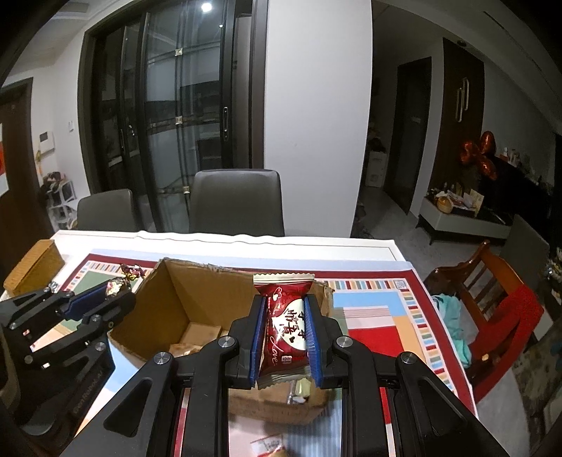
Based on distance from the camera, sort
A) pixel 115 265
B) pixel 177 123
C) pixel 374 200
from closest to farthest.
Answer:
pixel 115 265 → pixel 177 123 → pixel 374 200

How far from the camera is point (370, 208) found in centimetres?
252.5

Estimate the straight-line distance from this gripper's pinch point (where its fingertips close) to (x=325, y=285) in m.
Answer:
0.125

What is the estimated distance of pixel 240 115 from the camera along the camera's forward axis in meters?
1.118

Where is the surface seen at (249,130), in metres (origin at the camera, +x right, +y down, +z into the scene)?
(-0.203, -0.659, 1.155)

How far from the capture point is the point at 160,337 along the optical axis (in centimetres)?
25.7

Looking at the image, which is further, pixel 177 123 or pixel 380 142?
pixel 380 142

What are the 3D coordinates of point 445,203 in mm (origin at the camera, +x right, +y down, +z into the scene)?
(1563, -380, 1650)

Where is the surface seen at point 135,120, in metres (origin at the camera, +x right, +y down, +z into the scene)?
(-1.094, -0.893, 1.121)

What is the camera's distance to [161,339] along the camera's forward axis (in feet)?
0.852

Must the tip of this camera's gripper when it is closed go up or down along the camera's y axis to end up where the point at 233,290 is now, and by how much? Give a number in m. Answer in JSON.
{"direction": "down", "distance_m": 0.028}

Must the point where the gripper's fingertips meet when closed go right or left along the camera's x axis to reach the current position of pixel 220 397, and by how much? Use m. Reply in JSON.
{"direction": "left", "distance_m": 0.019}

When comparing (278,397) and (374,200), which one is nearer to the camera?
(278,397)

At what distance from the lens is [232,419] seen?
0.706ft

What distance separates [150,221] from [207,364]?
189.6 cm

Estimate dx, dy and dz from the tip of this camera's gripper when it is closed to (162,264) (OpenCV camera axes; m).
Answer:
(-0.170, -0.005, 0.138)

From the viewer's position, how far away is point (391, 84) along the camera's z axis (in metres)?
2.337

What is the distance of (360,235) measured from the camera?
6.407ft

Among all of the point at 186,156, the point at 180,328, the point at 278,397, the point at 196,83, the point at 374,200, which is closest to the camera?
the point at 278,397

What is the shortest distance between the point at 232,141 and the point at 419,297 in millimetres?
1253

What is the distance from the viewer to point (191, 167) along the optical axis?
133.0 cm

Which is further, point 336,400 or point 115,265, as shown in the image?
point 115,265

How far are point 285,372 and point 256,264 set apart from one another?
41.4cm

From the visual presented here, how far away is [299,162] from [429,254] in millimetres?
1535

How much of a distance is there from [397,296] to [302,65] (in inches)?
45.65

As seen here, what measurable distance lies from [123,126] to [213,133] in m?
0.803

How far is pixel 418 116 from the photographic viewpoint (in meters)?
1.945
